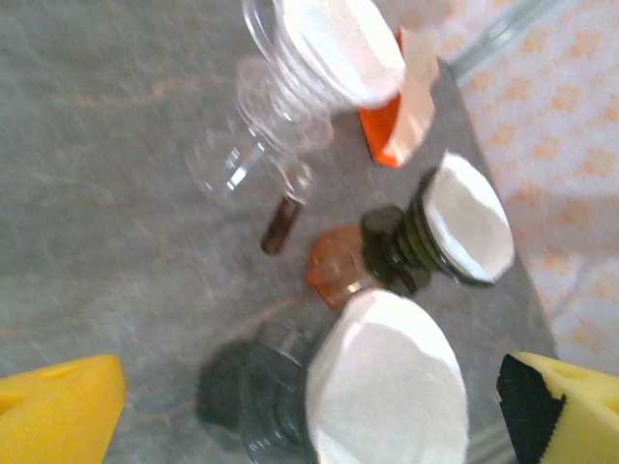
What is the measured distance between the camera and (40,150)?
1.016 ft

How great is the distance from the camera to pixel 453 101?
80.0 centimetres

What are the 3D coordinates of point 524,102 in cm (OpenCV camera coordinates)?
(45.4, -26.9, 77.9)

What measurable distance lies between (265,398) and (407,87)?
0.42m

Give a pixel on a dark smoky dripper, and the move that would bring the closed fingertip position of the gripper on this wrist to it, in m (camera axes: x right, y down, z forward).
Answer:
(262,407), offset (-0.028, 0.074, 0.143)

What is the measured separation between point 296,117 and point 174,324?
7.92 inches

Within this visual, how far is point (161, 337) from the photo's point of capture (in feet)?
1.02

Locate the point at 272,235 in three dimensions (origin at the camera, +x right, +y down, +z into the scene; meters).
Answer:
(-0.030, 0.002, 0.349)

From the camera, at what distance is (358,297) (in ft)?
0.65

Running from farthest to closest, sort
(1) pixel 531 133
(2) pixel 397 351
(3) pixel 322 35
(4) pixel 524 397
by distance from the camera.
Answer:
(1) pixel 531 133
(3) pixel 322 35
(2) pixel 397 351
(4) pixel 524 397

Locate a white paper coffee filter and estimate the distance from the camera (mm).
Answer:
(387,388), 189 mm

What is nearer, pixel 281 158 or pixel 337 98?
pixel 337 98

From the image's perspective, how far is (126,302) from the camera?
0.31 m

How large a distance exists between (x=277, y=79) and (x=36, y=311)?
0.24 m

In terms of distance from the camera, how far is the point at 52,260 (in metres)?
0.29

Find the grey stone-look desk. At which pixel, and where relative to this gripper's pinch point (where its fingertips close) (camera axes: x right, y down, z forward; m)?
[98, 193], offset (-0.178, -0.068, 0.230)

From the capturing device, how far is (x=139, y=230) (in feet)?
1.09

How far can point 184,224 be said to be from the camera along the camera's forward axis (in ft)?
1.18

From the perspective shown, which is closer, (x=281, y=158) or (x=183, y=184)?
(x=281, y=158)

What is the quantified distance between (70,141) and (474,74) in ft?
2.80
